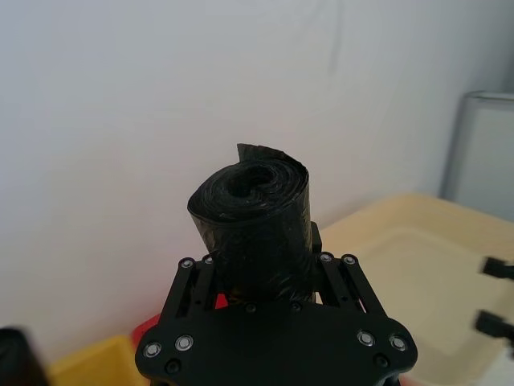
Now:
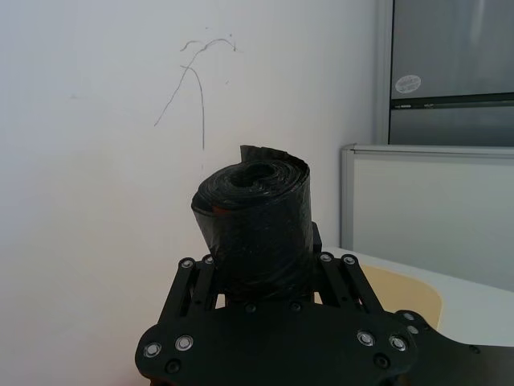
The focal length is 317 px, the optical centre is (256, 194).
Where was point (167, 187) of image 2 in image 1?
[299, 102]
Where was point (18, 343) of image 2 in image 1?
[181, 207]
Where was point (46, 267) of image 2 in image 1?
[205, 151]
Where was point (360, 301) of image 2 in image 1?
on the gripper
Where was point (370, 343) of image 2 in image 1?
on the gripper
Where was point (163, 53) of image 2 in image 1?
out of view
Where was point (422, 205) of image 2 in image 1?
out of view
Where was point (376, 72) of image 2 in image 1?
out of view
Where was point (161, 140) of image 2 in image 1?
[301, 55]
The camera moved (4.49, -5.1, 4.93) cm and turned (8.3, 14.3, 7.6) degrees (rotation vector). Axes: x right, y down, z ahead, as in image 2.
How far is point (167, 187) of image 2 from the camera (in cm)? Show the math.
In image 1: (299, 102)
Lens distortion: small
With the camera's turn undone = (299, 102) rotated by (-8.3, -14.3, -7.6) degrees = (210, 151)
Shift in x = 210 - 167 = 43 px
Pixels from centre = 210 - 256 = -46 px
Depth = (focal length × move right - pixels from centre × move ahead) / shift = (317 × 4.49 - (-46) × 4.93) / 43 = (1423.33 - (-226.78)) / 43 = 1650.11 / 43 = 38.4 cm
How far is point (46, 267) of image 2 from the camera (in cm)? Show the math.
In image 1: (205, 151)
Lens distortion: small
With the camera's turn undone = (205, 151) rotated by (-8.3, -14.3, -7.6) degrees = (117, 209)
Shift in x = 117 - 46 = 71 px
Pixels from centre = 117 - 256 = -139 px
Depth = (focal length × move right - pixels from centre × move ahead) / shift = (317 × 4.49 - (-139) × 4.93) / 71 = (1423.33 - (-685.27)) / 71 = 2108.6 / 71 = 29.7 cm
